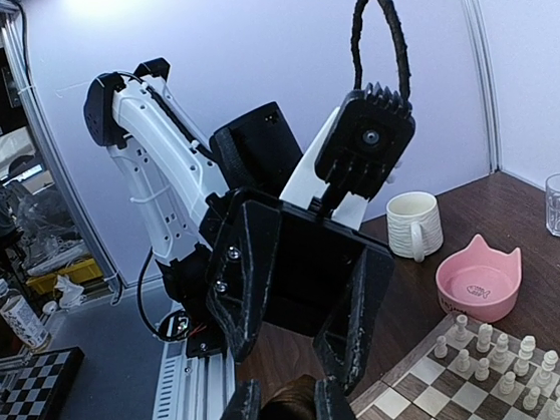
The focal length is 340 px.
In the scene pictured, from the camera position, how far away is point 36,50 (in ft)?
1.776

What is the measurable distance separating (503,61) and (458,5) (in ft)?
0.568

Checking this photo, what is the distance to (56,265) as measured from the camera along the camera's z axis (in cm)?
78.3

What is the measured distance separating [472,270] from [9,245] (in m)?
3.608

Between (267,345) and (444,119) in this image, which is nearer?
(267,345)

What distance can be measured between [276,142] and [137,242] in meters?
0.593

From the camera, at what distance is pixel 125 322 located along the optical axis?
0.632 meters

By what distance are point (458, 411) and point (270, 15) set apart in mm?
708

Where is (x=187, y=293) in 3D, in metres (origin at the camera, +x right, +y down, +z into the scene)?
(-0.147, 0.131, 0.516)

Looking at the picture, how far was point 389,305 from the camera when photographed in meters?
0.482

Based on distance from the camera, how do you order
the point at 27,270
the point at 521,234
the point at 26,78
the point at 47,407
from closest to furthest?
the point at 47,407
the point at 521,234
the point at 26,78
the point at 27,270

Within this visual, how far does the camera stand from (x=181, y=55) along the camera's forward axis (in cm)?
60.7

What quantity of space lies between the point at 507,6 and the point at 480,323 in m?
0.657

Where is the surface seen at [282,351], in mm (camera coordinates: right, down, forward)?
(3, 205, 466)

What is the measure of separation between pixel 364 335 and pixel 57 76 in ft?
2.449

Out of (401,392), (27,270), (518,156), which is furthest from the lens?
(27,270)

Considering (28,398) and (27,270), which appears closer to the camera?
(28,398)

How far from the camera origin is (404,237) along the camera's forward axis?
54.6 cm

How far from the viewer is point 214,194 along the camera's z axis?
312 millimetres

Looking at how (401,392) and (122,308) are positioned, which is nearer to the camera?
(401,392)

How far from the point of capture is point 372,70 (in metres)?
0.675

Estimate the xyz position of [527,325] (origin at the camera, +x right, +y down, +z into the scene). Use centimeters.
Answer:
(32.6, 15.1, 34.8)

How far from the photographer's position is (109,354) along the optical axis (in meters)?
0.550
